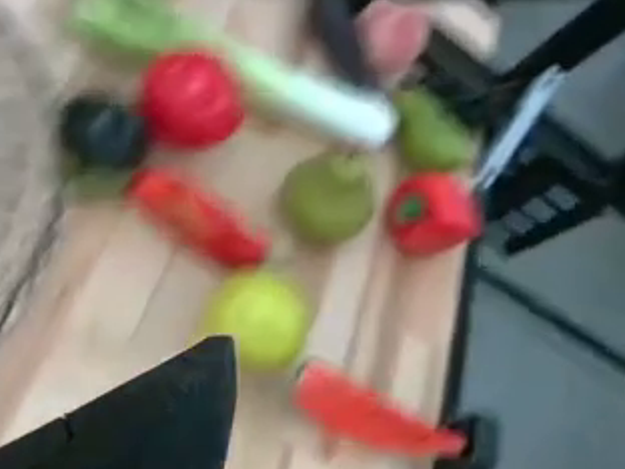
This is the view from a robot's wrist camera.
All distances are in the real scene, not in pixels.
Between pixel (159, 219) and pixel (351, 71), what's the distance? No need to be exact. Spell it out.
two hundred seventy-five millimetres

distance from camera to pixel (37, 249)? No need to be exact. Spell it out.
four hundred fifty millimetres

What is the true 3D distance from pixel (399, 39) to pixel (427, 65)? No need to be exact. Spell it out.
one hundred fourteen millimetres

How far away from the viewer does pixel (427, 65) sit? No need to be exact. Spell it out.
seven hundred seventy millimetres

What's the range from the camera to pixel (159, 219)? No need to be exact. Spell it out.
five hundred five millimetres

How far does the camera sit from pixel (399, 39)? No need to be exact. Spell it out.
six hundred sixty-seven millimetres

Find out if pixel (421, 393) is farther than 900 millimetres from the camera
no

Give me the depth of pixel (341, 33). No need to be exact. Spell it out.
six hundred sixty-six millimetres

